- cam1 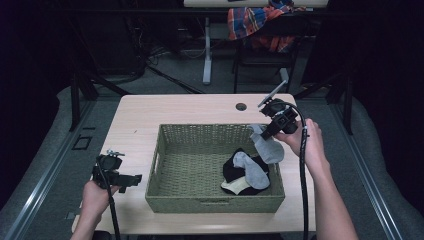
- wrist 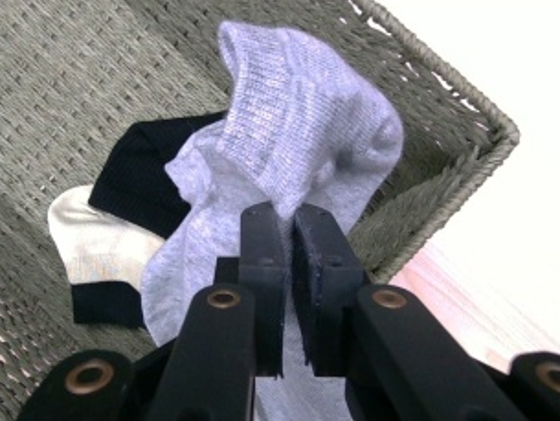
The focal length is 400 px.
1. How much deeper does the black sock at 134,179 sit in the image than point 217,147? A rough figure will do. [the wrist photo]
It's 5 in farther away.
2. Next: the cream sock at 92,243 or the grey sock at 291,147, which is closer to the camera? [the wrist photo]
It looks like the grey sock is nearer.
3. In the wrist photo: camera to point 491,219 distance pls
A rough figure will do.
About 12 in from the camera.
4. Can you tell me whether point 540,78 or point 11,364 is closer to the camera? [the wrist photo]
Point 11,364, it seems.
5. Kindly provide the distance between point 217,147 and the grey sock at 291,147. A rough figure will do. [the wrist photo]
approx 1 in
